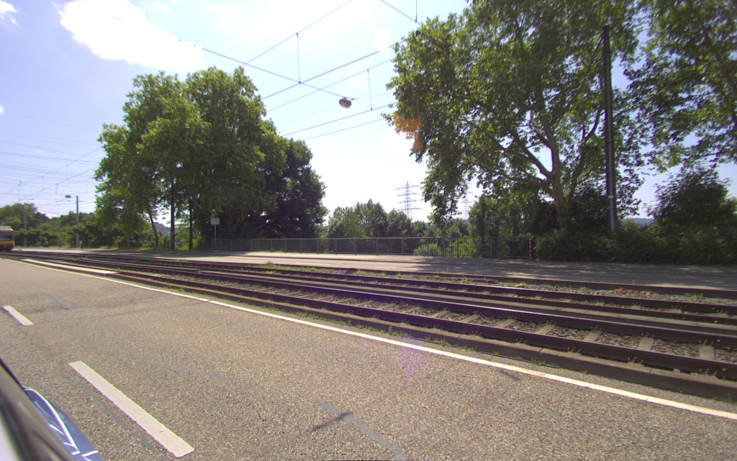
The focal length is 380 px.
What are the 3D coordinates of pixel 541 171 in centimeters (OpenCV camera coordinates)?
(988, -308, 2112)

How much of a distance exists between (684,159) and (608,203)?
786cm

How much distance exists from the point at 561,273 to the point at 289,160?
41.3 meters

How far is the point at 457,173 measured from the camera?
24.8 metres

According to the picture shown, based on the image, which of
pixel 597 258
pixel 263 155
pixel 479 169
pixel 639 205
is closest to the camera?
pixel 597 258

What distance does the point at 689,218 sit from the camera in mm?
18207

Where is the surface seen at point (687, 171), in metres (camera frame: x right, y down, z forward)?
(16.42, -2.86, 19.35)

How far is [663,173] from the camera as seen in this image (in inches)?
956

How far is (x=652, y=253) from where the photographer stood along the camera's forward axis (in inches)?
660

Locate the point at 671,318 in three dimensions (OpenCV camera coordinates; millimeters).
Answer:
(5445, 1535, 6758)

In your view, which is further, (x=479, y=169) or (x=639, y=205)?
(x=479, y=169)

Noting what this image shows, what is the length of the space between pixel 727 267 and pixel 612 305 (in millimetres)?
11294

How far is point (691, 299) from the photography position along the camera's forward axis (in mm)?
8382

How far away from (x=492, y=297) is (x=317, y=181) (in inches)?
1746

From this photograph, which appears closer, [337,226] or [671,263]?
[671,263]

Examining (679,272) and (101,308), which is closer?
(101,308)

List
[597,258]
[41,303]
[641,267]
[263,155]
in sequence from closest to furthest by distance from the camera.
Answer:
[41,303] → [641,267] → [597,258] → [263,155]

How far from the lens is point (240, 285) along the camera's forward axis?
1302 cm

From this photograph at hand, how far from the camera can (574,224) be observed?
65.3ft

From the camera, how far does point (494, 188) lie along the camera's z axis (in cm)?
2828

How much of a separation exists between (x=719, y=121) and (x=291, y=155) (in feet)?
138

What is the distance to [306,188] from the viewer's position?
52.8m

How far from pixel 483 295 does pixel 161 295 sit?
8.63 metres
